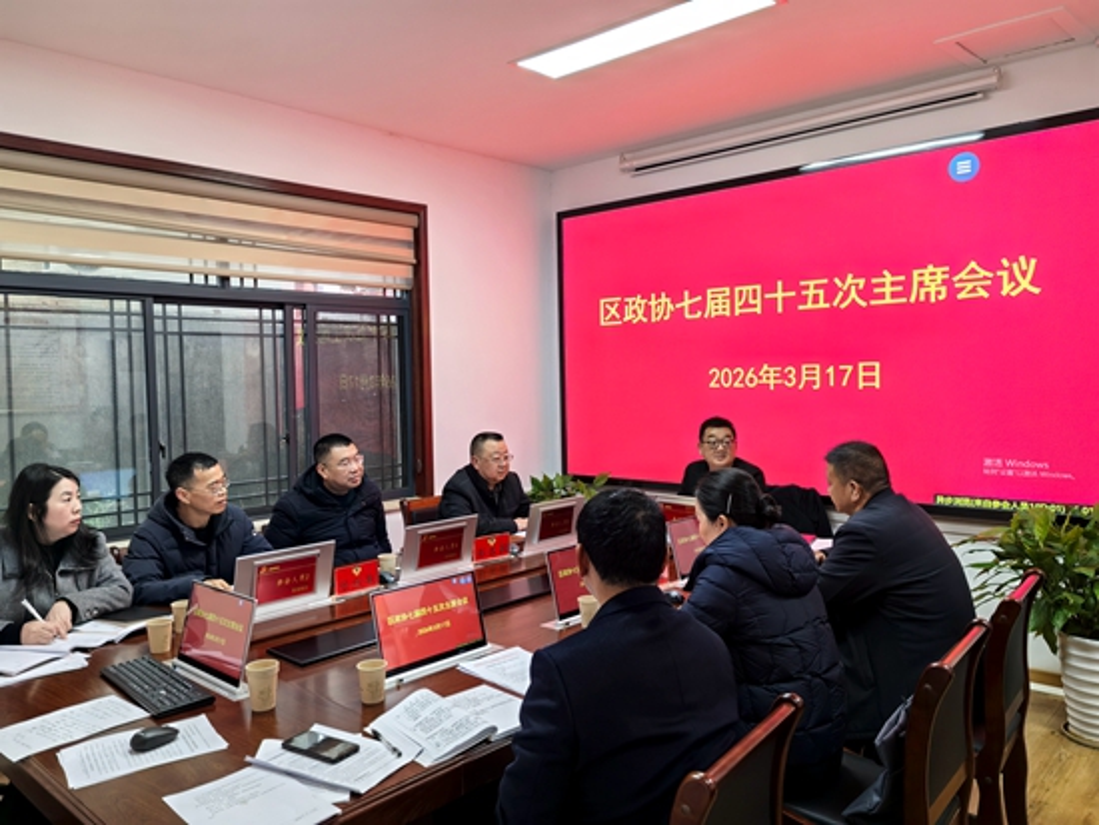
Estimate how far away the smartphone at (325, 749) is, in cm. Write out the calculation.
Edge pixels: (287, 738), (350, 756)
Physical size parallel to the image plane ≈ 13.4 cm
Size in pixels = √((350 - 287)² + (756 - 738)²) = 66 px
Focal length ≈ 860 px
Distance = focal length × physical size / size in pixels = 860 × 13.4 / 66 = 174.6 cm
